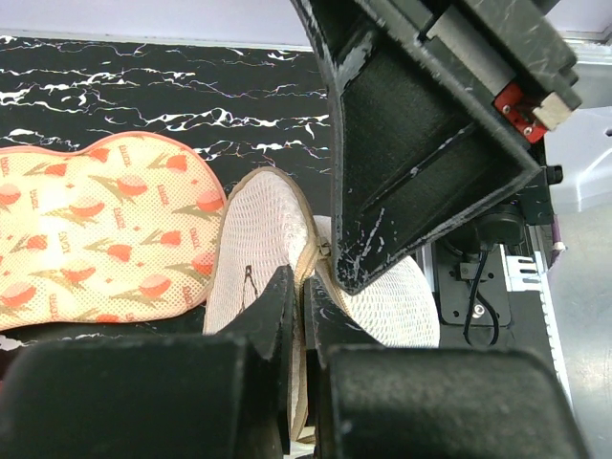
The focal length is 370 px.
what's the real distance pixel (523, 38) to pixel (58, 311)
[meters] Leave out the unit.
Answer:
0.387
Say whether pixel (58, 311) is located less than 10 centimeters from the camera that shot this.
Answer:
No.
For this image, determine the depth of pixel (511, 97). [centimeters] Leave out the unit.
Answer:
10.4
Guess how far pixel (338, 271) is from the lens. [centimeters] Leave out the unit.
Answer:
14.6
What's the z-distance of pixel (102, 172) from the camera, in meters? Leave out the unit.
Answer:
0.371
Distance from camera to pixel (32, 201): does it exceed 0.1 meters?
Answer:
Yes.
